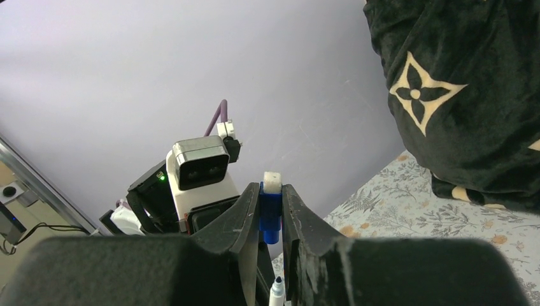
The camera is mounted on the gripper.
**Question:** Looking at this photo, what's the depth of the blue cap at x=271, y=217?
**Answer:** It's about 13.2 centimeters away.

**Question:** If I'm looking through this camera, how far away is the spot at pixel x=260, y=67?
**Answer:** It's 77.1 centimeters away.

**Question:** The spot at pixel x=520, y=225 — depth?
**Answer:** Roughly 44.5 centimeters from the viewpoint.

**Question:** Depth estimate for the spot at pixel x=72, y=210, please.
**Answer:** The camera is 70.1 centimeters from the spot at pixel x=72, y=210.

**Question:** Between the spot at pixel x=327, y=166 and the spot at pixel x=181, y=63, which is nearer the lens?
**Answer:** It looks like the spot at pixel x=181, y=63 is nearer.

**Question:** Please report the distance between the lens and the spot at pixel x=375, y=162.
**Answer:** 88.0 centimeters from the camera.

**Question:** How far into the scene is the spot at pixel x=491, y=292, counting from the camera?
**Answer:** Around 3.0 centimeters.

